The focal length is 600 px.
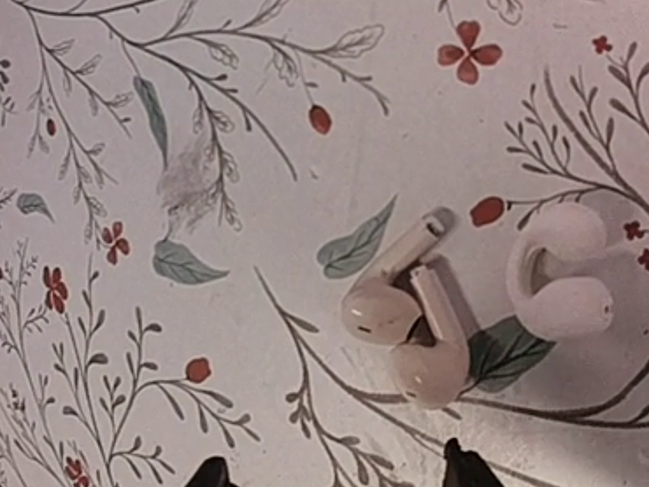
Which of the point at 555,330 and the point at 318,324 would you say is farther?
the point at 318,324

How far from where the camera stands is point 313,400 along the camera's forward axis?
0.15m

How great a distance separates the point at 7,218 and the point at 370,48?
7.33 inches

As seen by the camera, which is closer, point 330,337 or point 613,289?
point 613,289

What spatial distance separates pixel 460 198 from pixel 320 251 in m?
0.04

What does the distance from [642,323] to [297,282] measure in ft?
0.28

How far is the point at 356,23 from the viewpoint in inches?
5.61

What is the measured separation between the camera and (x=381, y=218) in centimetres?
14.2

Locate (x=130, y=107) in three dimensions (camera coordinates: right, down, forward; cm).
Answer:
(-6.5, -4.5, 19.0)

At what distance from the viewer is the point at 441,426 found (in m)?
0.14

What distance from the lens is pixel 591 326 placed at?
105 mm

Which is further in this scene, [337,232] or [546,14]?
[337,232]

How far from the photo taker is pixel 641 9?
105 millimetres

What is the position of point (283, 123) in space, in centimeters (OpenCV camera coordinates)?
(-1.1, -3.2, 15.6)

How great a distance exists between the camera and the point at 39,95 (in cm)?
22.4

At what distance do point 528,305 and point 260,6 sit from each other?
0.355ft

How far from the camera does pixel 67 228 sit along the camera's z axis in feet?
0.70

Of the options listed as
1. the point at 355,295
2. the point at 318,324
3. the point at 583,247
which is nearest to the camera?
the point at 583,247

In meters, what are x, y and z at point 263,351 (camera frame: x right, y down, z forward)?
(-0.017, 0.030, 0.163)

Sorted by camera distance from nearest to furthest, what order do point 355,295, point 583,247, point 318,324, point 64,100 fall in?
1. point 583,247
2. point 355,295
3. point 318,324
4. point 64,100

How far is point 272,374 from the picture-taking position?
0.16 meters

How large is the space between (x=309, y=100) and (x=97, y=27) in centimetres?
10.4

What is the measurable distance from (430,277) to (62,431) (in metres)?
0.18
